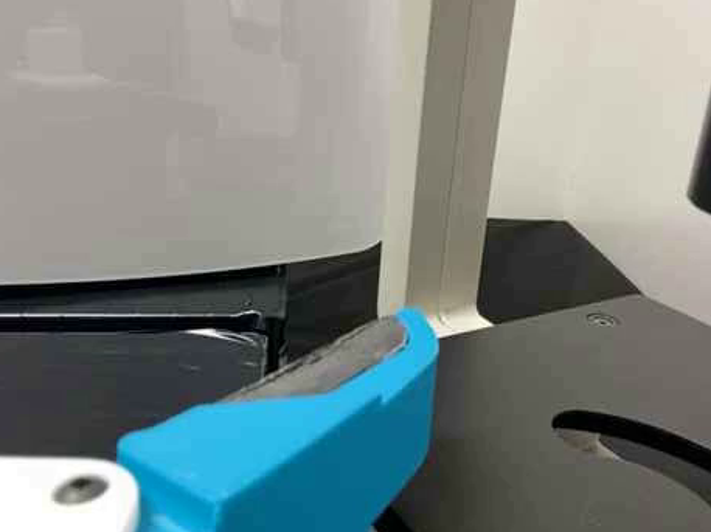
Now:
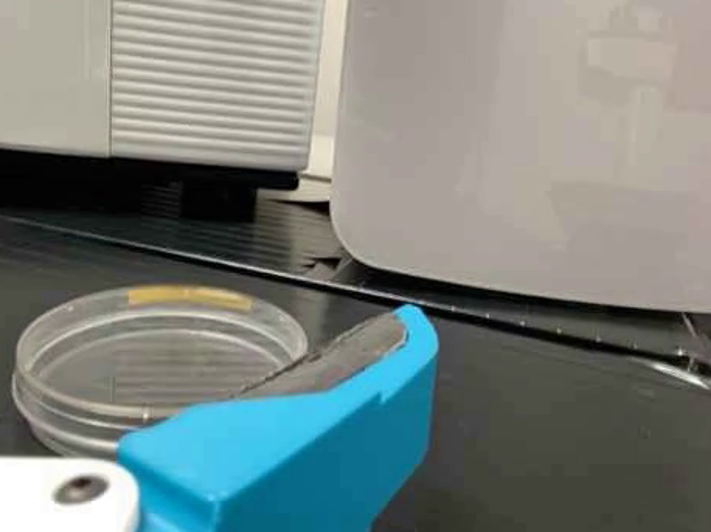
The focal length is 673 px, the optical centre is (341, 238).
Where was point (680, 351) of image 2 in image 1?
[251, 310]
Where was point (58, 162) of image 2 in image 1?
out of view
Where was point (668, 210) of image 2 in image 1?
[227, 174]
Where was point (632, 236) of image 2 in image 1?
[201, 205]
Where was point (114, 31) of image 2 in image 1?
out of view
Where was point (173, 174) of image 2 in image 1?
out of view
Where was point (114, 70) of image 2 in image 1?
out of view
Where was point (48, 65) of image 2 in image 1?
out of view
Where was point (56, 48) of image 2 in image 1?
out of view
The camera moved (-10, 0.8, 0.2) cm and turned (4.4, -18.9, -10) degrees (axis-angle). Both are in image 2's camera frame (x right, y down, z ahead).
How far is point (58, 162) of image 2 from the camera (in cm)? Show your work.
In image 1: out of view, so can't triangulate
Estimated depth ≈ 45.0 cm
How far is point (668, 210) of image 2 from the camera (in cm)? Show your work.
In image 1: (227, 174)
Lens distortion: small
Without the rotation = (227, 174) rotated by (-4.4, 18.9, 10) degrees = (458, 227)
Shift in x = 458 - 668 = -210 px
Pixels from centre = 458 - 341 = 117 px
Depth = (focal length × move right - pixels from centre × move ahead) / shift = (673 × (-10) - 117 × 0.2) / (-210) = (-6730 - 23.4) / (-210) = -6753.4 / (-210) = 32.2 cm
